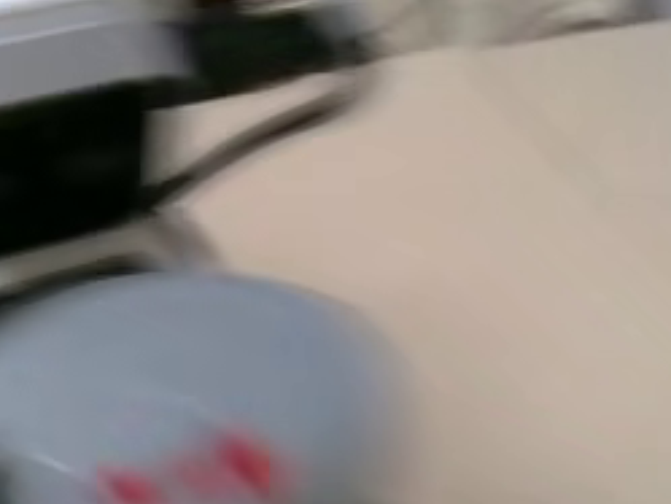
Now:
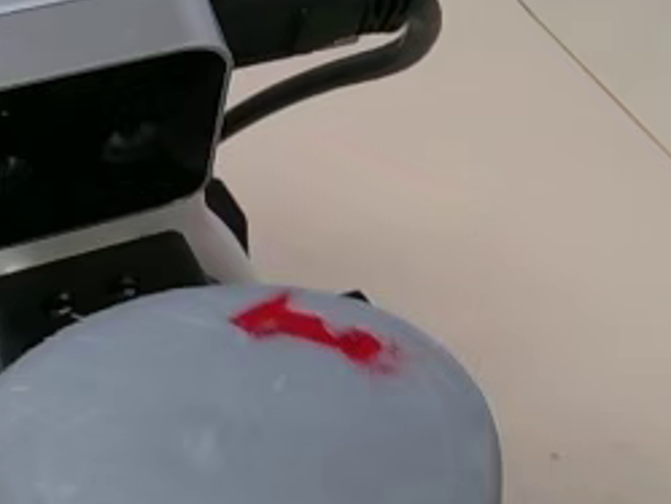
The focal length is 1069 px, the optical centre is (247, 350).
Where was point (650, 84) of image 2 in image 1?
[621, 156]
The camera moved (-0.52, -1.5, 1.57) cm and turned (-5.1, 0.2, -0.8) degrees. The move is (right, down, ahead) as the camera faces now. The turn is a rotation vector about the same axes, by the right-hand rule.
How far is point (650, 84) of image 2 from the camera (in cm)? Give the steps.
Same point in image 1: (621, 156)
Lens distortion: small
Corrected for the turn = (621, 156) rotated by (5.1, -0.2, 0.8) degrees = (628, 62)
Shift in x = 628 - 650 = -22 px
Pixels from centre = 628 - 247 = 381 px
Depth = (focal length · move right - pixels from centre · move ahead) / shift = (1069 · (-0.52) - 381 · 1.57) / (-22) = (-555.88 - 598.17) / (-22) = -1154.05 / (-22) = 52.5 cm
